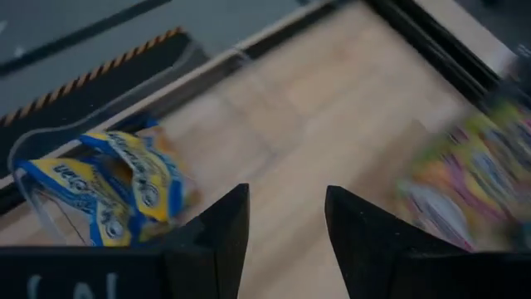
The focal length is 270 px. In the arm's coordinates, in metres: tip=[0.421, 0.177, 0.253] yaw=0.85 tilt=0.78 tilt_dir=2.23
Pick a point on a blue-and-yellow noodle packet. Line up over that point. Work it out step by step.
Blue-and-yellow noodle packet: at (70, 178)
Spot straight below the gripper: (240, 246)
Gap right in the image ≈ -0.165 m
Gap up in the image ≈ 0.050 m
Image right, in the arm's axes = (cos(yaw), sin(yaw)) = (cos(0.85), sin(0.85)) = (0.660, 0.751)
Image up, in the arm's axes = (-sin(yaw), cos(yaw)) = (-0.751, 0.660)
Move = gap right * image right + gap up * image up = -0.165 * (0.660, 0.751) + 0.050 * (-0.751, 0.660) = (-0.146, -0.091) m
Goal = tip + move = (0.421, 0.177) + (-0.146, -0.091) = (0.275, 0.086) m
Length of the move = sqrt((-0.146)^2 + (-0.091)^2) = 0.172 m
Already lined up (within 0.02 m)? 0.172 >= 0.02, so no
